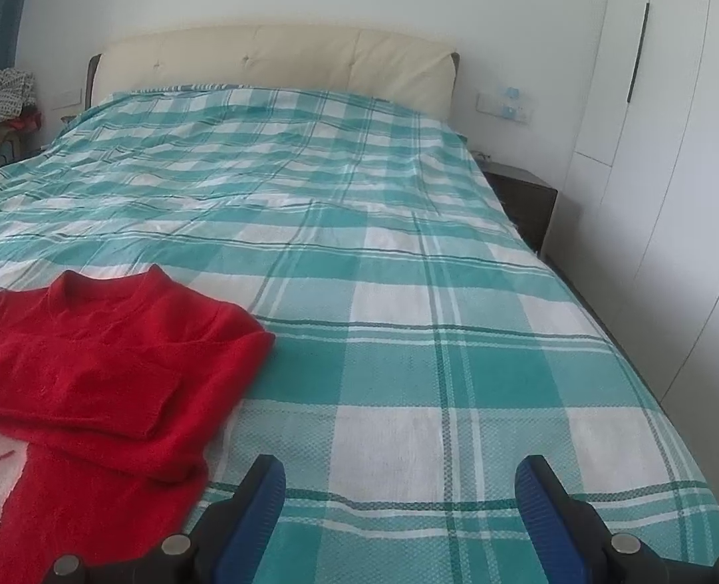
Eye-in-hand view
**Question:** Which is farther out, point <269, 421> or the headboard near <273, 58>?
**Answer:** The headboard near <273, 58> is deeper.

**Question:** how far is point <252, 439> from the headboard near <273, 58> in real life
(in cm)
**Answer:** About 159.1 centimetres.

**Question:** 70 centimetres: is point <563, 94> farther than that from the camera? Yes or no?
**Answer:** Yes.

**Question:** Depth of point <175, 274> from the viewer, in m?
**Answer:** Depth: 0.431 metres.

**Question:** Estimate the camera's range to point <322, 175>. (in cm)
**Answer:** 95.7 centimetres or so.

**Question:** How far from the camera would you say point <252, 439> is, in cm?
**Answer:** 26.0 centimetres.

